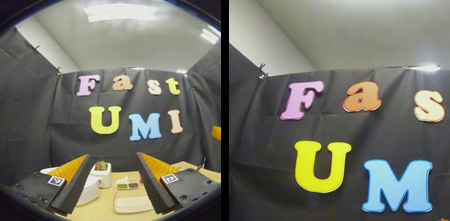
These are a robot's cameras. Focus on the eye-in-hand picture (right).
Which sits closer to the camera, pixel x=347, y=62 or pixel x=361, y=119, in this frame? pixel x=361, y=119
Camera-to-pixel x=335, y=67 range, in m? A rough figure will do. Pixel x=335, y=67 sits about 2.9 metres away.
Tell me whether pixel x=404, y=116 is closer to the camera than pixel x=236, y=90. yep
Please tell me the depth of pixel x=424, y=33 as seen from the camera. I need it in m. A rough figure will do. Looks like 1.9 metres.
